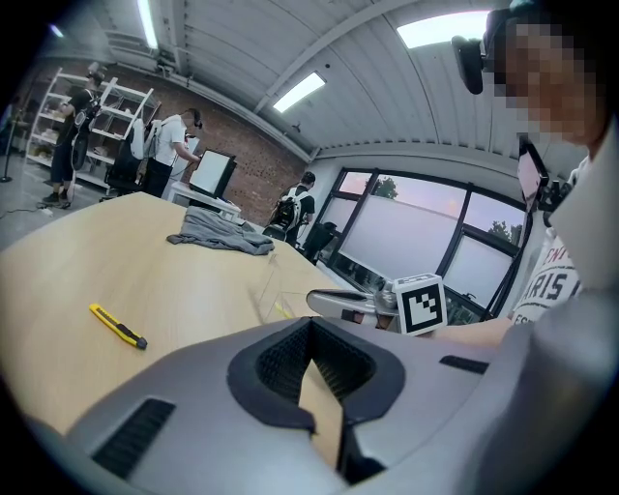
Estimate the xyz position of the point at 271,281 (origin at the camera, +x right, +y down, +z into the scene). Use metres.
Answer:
(-0.079, 0.073, 0.292)

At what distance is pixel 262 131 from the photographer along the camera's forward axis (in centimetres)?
299.7

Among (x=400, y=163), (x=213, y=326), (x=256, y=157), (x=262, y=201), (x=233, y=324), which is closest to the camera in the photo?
(x=213, y=326)

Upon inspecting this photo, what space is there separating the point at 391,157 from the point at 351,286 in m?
2.406

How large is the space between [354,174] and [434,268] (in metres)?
2.608

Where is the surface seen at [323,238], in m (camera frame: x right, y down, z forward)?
(0.235, -0.145, 2.461)

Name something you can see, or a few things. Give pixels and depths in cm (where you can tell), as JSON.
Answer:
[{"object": "grey cloth", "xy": [219, 232]}, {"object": "box", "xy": [272, 285], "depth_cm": 28.5}, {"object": "loose knife", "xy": [118, 327]}]

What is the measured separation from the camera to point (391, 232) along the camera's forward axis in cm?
228.3

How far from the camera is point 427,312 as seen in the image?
151 millimetres

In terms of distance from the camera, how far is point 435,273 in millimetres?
1574

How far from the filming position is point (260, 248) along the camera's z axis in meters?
0.598

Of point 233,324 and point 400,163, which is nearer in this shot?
point 233,324

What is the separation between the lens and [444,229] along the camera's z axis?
1.677 m

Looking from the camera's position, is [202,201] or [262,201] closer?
[202,201]

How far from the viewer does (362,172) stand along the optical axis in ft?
9.830

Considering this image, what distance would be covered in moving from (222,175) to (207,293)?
1.424 m

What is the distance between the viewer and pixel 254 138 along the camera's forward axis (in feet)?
9.790

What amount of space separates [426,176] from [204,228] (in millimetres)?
3060
